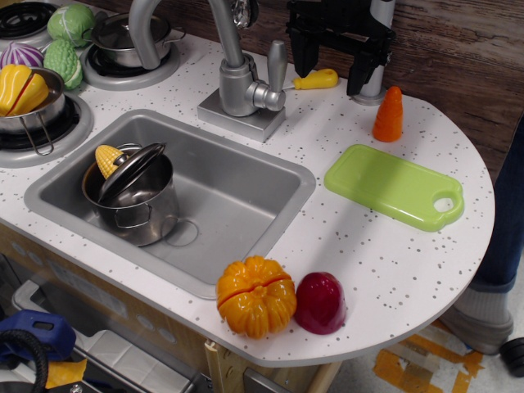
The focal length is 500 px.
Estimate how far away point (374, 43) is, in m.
0.43
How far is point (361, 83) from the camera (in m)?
0.45
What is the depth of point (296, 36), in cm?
45.6
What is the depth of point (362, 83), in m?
0.45
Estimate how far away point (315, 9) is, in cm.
44.6
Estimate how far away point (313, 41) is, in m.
0.46
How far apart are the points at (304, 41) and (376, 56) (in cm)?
6.8
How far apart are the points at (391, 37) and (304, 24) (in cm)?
8.3
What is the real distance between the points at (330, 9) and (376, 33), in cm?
4.4
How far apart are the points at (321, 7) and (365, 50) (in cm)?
5.2
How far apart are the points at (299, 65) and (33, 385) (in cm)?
34.9
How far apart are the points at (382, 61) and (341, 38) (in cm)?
4.4
